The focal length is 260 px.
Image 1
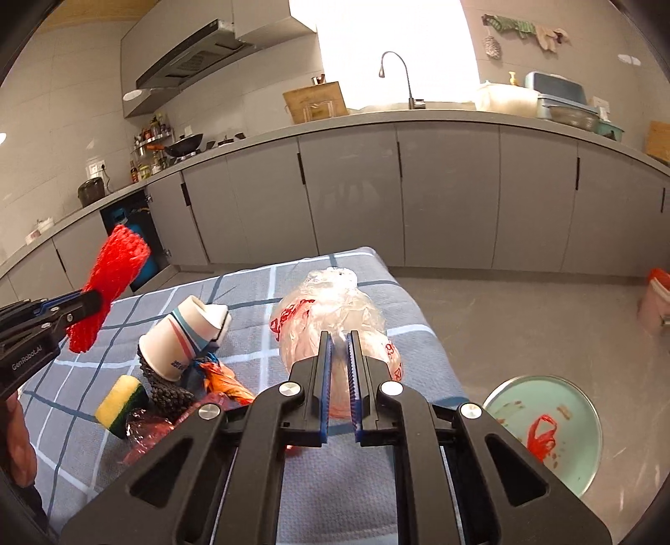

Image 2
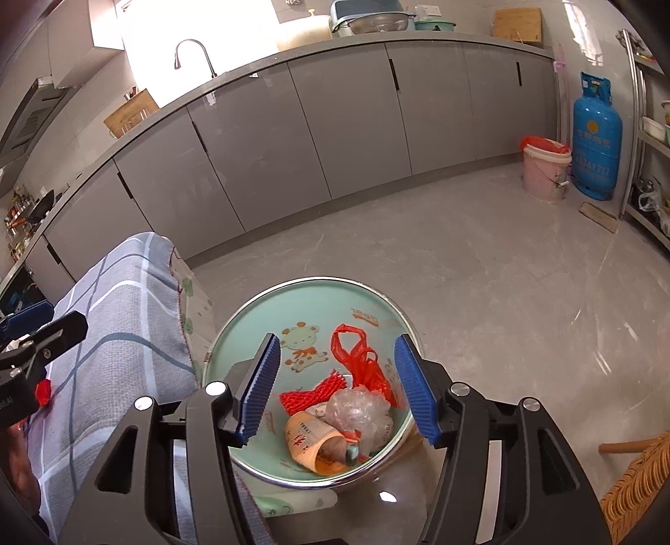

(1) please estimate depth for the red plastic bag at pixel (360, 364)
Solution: 32.7 cm
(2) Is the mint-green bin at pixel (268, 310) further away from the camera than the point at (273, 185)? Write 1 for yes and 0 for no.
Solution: 0
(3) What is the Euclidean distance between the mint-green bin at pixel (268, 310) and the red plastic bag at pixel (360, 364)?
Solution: 13.9 cm
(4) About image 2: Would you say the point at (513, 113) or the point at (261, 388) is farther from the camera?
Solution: The point at (513, 113)
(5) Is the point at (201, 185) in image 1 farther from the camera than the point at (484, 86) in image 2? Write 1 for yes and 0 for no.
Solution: 1
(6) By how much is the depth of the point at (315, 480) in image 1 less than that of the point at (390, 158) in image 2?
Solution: 91.2 cm
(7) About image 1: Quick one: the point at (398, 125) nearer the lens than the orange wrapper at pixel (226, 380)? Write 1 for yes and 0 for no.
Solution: 0
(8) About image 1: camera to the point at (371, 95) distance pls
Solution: 125.7 cm
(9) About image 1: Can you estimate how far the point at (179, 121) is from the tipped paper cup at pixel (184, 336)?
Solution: 235.0 cm
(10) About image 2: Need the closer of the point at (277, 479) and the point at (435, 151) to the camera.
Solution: The point at (277, 479)
